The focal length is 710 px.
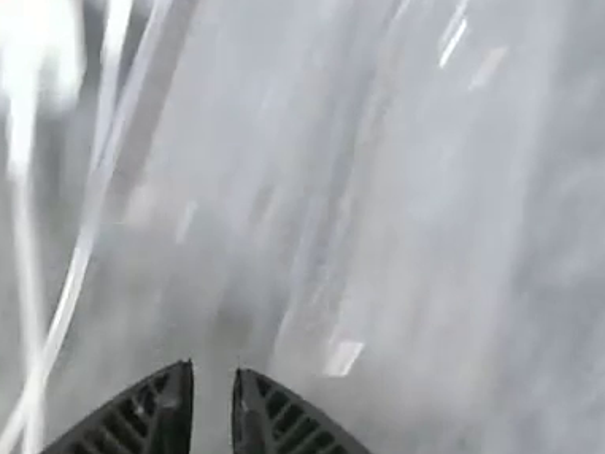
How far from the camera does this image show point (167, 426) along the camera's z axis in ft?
0.368

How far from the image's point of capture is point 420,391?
16.1 cm

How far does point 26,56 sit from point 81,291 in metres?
0.054

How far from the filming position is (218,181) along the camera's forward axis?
162mm

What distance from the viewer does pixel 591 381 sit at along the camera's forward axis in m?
0.171

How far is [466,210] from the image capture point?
0.175m

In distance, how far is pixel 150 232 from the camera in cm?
15.5

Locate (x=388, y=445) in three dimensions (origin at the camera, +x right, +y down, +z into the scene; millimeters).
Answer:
(19, 48, 156)

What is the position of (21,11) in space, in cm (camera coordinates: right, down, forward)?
(-6.3, -4.8, 16.1)

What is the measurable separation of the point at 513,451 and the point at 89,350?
97 millimetres

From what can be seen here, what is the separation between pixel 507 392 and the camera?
0.544ft

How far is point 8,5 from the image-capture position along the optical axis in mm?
160

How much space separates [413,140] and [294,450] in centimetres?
9.3

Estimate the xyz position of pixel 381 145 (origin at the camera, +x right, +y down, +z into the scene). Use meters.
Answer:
(0.019, -0.019, 0.174)

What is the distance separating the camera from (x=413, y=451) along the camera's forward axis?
15.7 centimetres

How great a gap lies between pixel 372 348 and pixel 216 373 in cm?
3.6

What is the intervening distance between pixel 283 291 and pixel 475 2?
9.1cm

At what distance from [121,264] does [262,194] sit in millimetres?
36
